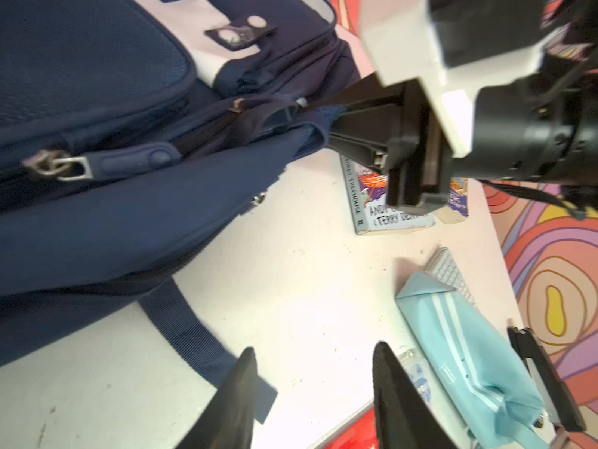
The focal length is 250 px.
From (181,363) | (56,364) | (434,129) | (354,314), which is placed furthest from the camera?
(354,314)

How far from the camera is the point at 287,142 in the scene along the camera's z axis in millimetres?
142

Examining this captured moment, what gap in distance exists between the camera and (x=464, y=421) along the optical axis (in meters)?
0.314

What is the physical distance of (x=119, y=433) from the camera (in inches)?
6.32

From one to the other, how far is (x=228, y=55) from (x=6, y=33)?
0.113m

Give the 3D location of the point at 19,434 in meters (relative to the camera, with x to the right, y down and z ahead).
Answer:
(-0.152, 0.107, 0.140)

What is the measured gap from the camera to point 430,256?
398 mm

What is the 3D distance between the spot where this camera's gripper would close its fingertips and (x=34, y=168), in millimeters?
130

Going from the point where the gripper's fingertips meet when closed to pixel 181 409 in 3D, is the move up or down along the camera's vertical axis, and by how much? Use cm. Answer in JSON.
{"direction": "down", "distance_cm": 7.3}

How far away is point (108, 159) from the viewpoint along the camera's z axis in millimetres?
108

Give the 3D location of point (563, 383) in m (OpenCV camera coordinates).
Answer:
(0.445, 0.250, 0.413)

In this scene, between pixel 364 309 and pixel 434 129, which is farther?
pixel 364 309

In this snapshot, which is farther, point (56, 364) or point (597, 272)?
point (597, 272)

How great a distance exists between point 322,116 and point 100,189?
0.384 ft

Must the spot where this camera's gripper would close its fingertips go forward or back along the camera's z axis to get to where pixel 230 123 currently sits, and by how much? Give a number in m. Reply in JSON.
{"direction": "forward", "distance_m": 0.055}

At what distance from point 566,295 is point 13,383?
0.804 m

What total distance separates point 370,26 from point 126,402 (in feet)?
0.757

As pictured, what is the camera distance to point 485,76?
0.082 meters

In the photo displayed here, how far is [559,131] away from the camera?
13.2 centimetres

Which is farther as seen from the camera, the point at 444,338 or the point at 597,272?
the point at 597,272

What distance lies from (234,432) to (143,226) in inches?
3.10

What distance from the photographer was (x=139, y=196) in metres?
0.105

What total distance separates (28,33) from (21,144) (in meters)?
0.055

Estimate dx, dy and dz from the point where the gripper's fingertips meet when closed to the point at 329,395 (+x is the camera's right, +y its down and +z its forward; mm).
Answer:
(28, 104, 147)

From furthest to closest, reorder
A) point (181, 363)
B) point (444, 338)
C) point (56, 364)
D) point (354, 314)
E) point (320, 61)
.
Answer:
point (444, 338)
point (354, 314)
point (320, 61)
point (181, 363)
point (56, 364)

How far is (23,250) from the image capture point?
0.086m

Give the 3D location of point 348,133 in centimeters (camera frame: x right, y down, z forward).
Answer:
(3.2, -5.4, 15.6)
